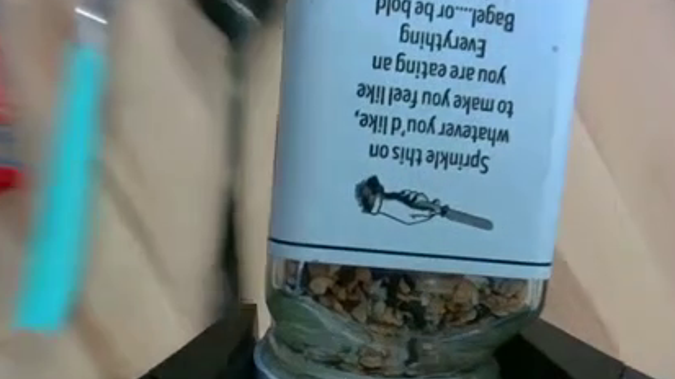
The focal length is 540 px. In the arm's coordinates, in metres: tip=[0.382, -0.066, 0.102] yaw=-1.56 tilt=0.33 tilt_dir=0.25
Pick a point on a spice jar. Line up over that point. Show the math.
Spice jar: at (435, 33)
Spot straight below the gripper: (381, 333)
Gap right in the image ≈ 0.006 m
Gap up in the image ≈ 0.047 m
Image right, in the arm's axes = (cos(yaw), sin(yaw)) = (cos(-1.56), sin(-1.56)) = (0.011, -1.000)
Image up, in the arm's axes = (-sin(yaw), cos(yaw)) = (1.000, 0.011)
Move = gap right * image right + gap up * image up = 0.006 * (0.011, -1.000) + 0.047 * (1.000, 0.011) = (0.047, -0.005) m
New position = tip + move = (0.382, -0.066) + (0.047, -0.005) = (0.429, -0.071) m
Distance to move = sqrt(0.047^2 + (-0.005)^2) = 0.047 m
Lined up already (within 0.02 m)? 0.047 >= 0.02, so no
